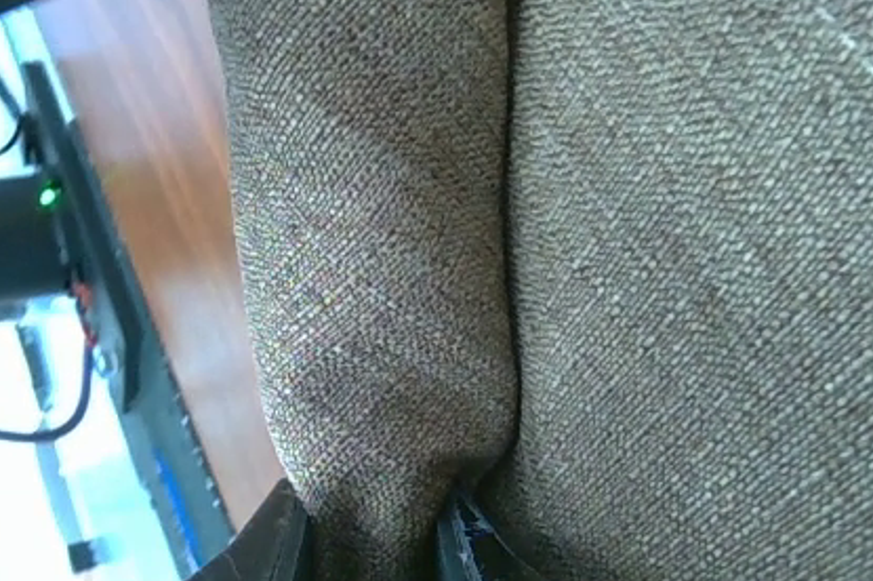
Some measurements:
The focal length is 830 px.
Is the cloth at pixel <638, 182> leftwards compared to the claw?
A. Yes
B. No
B
